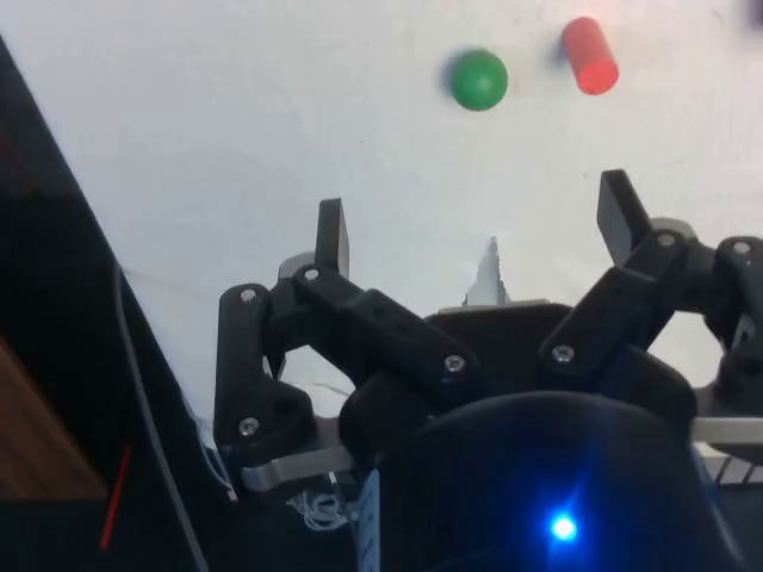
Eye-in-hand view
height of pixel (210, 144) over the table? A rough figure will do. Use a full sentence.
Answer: Pixel (210, 144) is 0 mm above the table.
